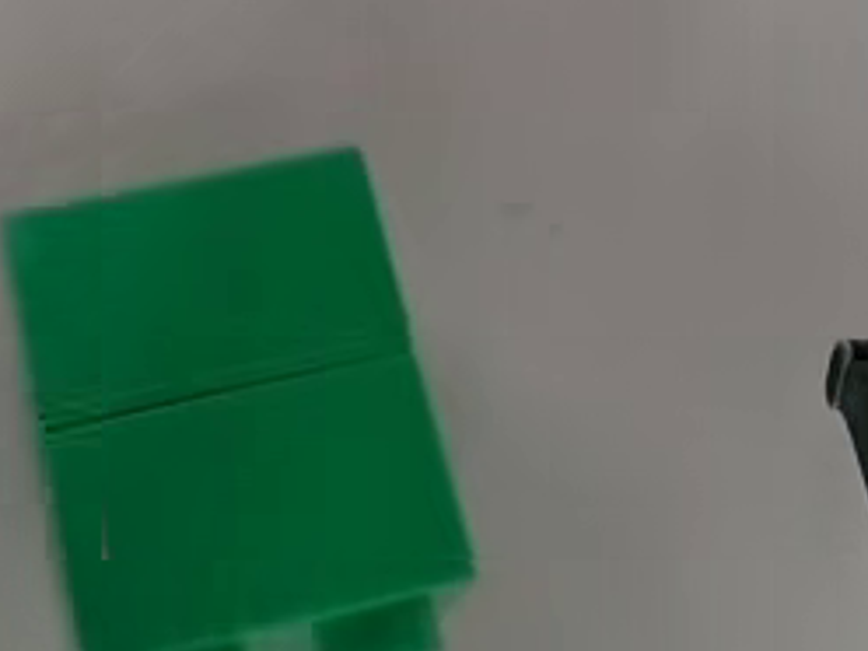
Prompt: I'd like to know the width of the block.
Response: 3.1 centimeters

